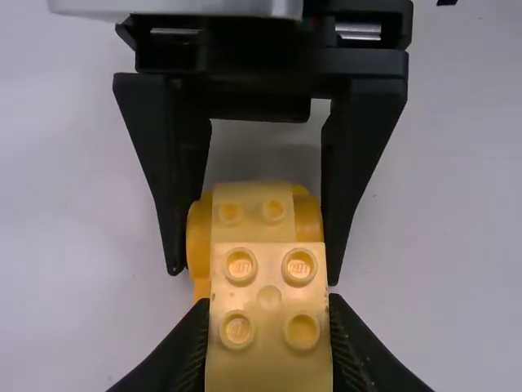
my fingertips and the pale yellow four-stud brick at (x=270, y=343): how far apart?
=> Estimated at 1.3 cm.
